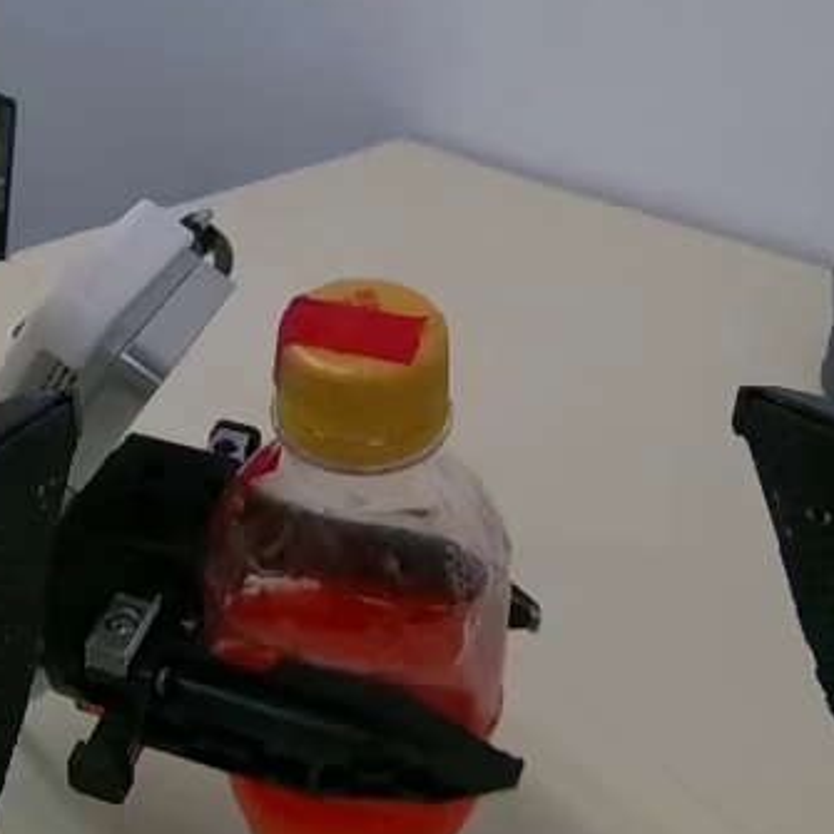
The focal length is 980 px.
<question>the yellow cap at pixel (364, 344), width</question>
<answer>~2.9 cm</answer>
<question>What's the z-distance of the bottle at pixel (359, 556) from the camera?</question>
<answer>~17.9 cm</answer>
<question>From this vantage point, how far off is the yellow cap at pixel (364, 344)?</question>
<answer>~16.3 cm</answer>
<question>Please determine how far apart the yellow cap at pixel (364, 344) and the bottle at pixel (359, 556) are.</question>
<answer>~4.2 cm</answer>
